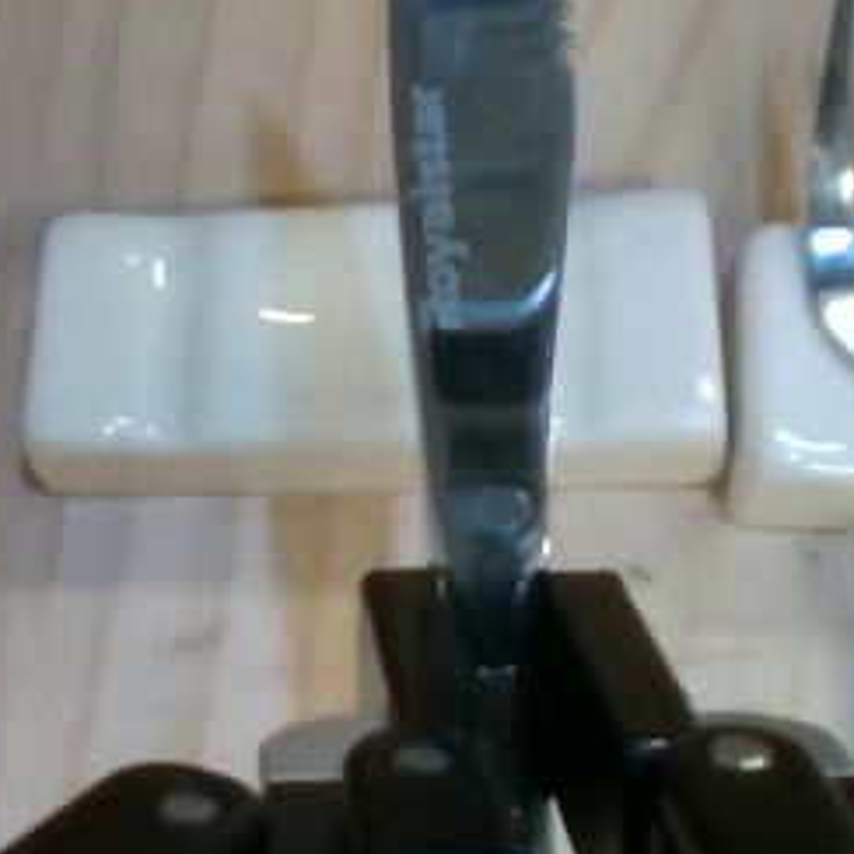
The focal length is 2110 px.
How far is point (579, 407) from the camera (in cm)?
30.8
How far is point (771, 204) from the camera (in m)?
0.334
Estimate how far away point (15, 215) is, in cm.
35.9
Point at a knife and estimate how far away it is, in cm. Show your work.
Pixel: (474, 47)
Endpoints: (393, 105), (572, 105)
Apparent size = 572 - 393 = 179 px
Physical size ≈ 1.3 cm
Distance from the camera = focal length * physical size / apparent size = 2110 * 1.3 / 179 = 15.3 cm
